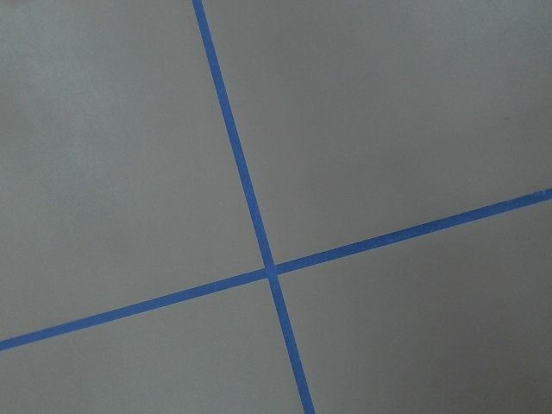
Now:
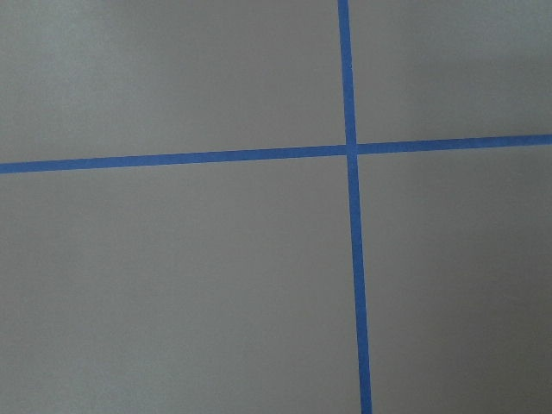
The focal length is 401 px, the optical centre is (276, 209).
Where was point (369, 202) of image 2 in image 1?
[298, 318]
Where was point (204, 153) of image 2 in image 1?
[138, 303]
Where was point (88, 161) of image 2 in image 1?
[39, 333]
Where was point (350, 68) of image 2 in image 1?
[252, 195]
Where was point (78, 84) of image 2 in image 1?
[16, 265]
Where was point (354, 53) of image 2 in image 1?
[252, 180]
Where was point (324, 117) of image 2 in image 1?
[239, 246]
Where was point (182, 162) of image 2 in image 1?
[120, 316]
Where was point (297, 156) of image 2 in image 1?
[223, 288]
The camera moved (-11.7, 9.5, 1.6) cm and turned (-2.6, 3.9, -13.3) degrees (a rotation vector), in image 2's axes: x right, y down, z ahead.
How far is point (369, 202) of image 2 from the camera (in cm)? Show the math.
Same point in image 1: (298, 318)
Lens distortion: small
With the camera's turn undone = (298, 318) rotated by (2.6, -3.9, 13.3) degrees = (248, 298)
Shift in x = 248 − 369 = -121 px
Pixels from centre = 248 − 276 = -28 px
Depth = (focal length × move right − pixels from centre × move ahead) / shift = (401 × (-11.7) − (-28) × 1.6) / (-121) = (-4691.7 − (-44.8)) / (-121) = -4646.9 / (-121) = 38.4 cm
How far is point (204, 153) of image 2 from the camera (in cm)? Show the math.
Same point in image 1: (138, 303)
Lens distortion: small
With the camera's turn undone = (138, 303) rotated by (2.6, -3.9, 13.3) degrees = (92, 248)
Shift in x = 92 − 204 = -112 px
Pixels from centre = 92 − 276 = -184 px
Depth = (focal length × move right − pixels from centre × move ahead) / shift = (401 × (-11.7) − (-184) × 1.6) / (-112) = (-4691.7 − (-294.4)) / (-112) = -4397.3 / (-112) = 39.3 cm
